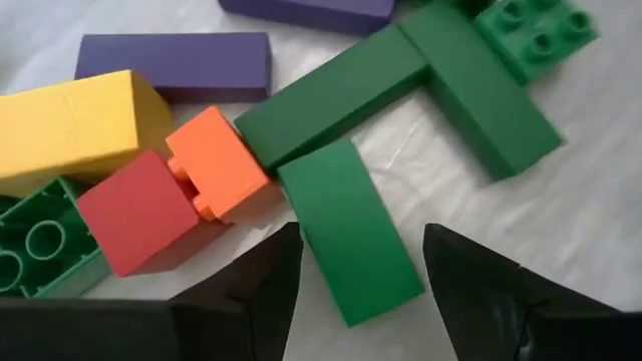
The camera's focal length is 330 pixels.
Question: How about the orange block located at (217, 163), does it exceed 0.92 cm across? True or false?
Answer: true

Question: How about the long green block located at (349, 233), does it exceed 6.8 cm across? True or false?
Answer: false

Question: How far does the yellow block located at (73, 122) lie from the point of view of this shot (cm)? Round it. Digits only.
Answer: 11

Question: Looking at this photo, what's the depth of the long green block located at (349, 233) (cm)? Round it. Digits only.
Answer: 12

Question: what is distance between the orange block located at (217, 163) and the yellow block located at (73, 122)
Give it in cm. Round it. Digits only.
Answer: 5

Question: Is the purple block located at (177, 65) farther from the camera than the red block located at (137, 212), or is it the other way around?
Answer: purple block

